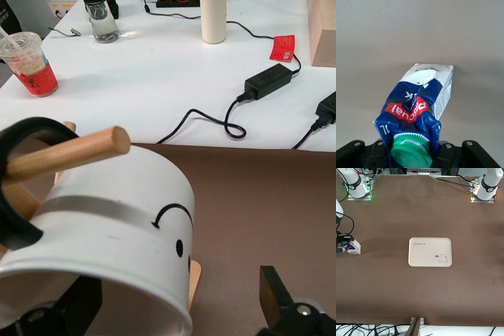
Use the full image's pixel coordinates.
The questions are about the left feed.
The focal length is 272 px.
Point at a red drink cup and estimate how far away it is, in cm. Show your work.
Position in the image: (33, 66)
Opposite edges: (16, 75), (42, 50)
Apparent span = √((42 − 16)² + (75 − 50)²) = 36 px
Physical span ≈ 8.1 cm
Depth = focal length × physical span / apparent span = 272 × 8.1 / 36 = 61.2 cm
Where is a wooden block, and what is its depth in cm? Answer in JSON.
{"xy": [334, 31], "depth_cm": 60.4}
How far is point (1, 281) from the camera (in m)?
0.115
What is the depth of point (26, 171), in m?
0.103
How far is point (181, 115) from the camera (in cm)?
59.0
